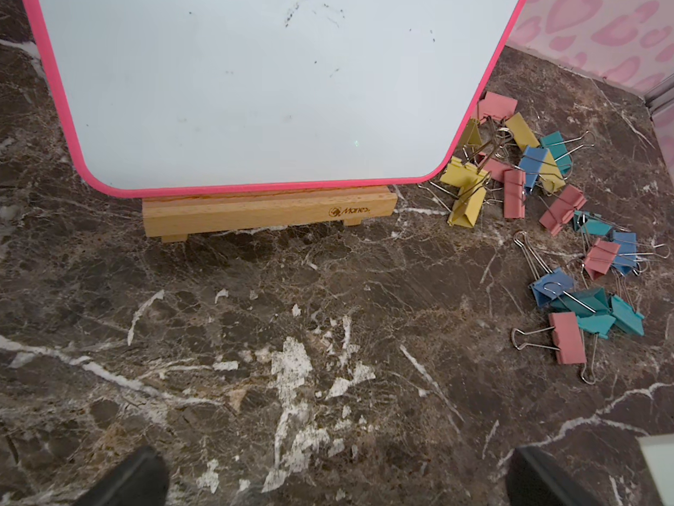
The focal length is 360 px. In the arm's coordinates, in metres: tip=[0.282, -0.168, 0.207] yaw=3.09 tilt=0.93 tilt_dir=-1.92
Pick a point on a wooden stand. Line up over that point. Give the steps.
Wooden stand: at (177, 217)
Spot straight below the gripper: (239, 438)
Offset right in the picture: about -0.060 m
Offset up in the picture: about 0.123 m
Picture right, in the arm's axes = (cos(yaw), sin(yaw)) = (cos(3.09), sin(3.09)) = (-0.999, 0.052)
Picture up, in the arm's axes = (-sin(yaw), cos(yaw)) = (-0.052, -0.999)
Move = offset right * picture right + offset up * picture up = -0.060 * (-0.999, 0.052) + 0.123 * (-0.052, -0.999) = (0.054, -0.126) m
New position = tip + move = (0.282, -0.168) + (0.054, -0.126) = (0.336, -0.294) m
Distance to move = sqrt(0.054^2 + (-0.126)^2) = 0.137 m
Lined up before the move (within 0.02 m)? 0.137 >= 0.02, so no
